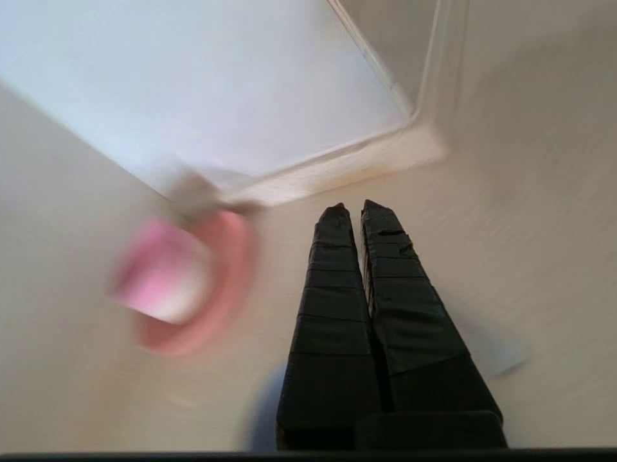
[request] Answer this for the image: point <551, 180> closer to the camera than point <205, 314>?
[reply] Yes.
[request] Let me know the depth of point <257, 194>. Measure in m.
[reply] 0.514m.
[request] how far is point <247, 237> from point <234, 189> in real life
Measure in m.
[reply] 0.096m.
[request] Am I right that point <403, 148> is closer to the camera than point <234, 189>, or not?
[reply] Yes.
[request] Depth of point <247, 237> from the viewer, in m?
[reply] 0.482m.
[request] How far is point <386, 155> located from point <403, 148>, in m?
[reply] 0.019m.
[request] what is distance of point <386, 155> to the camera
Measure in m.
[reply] 0.396m.
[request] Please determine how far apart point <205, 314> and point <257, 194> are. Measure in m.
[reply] 0.156m.
